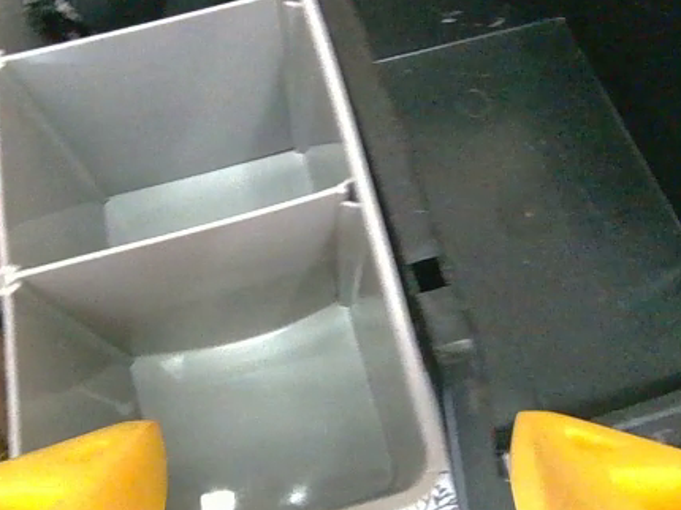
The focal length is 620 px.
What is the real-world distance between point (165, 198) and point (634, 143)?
0.170m

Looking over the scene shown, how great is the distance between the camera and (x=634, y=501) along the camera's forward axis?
0.224ft

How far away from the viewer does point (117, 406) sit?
0.579ft

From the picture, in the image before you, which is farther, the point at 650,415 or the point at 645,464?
the point at 650,415

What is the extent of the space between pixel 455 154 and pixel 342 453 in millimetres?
110

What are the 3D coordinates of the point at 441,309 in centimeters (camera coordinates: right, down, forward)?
(2.0, 1.1, 12.4)

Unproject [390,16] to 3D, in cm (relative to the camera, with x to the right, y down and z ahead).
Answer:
(1.8, -8.6, 21.9)

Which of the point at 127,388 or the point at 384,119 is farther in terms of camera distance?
the point at 127,388

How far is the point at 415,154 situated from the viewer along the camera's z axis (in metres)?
0.224

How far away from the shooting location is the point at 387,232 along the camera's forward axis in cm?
13.3

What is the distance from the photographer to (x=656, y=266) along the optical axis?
0.206m

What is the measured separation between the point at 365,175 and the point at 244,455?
0.100 metres

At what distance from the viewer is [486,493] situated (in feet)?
0.462

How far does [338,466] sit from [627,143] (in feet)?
0.498

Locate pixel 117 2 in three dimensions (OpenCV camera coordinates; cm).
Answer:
(-5.9, -6.7, 15.7)

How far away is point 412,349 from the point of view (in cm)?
12.0

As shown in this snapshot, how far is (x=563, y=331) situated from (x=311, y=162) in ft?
0.324

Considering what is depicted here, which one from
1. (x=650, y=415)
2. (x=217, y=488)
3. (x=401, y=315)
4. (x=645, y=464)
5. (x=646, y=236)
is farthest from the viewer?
(x=646, y=236)

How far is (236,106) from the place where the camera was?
191 mm

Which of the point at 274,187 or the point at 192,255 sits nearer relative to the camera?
the point at 192,255

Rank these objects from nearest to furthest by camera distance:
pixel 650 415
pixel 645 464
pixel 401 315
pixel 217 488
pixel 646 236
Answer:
pixel 645 464 < pixel 401 315 < pixel 650 415 < pixel 217 488 < pixel 646 236

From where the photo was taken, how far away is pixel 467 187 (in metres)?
0.219

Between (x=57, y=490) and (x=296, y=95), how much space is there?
0.469ft
